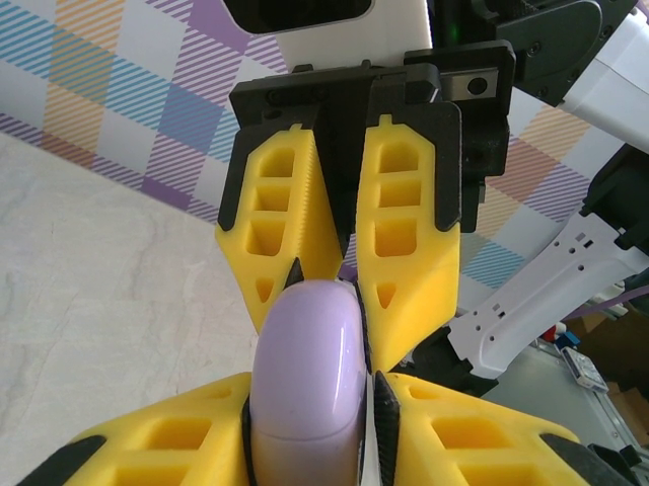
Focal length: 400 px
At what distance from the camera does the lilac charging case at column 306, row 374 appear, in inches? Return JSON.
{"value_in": 2.6}
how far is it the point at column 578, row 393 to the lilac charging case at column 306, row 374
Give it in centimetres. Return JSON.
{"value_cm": 94.2}
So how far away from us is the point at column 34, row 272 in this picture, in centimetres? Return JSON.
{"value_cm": 44.1}
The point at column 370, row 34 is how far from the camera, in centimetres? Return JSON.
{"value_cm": 12.9}
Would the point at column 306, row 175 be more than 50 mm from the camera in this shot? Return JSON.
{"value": true}
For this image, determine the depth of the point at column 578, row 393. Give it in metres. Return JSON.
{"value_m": 0.796}
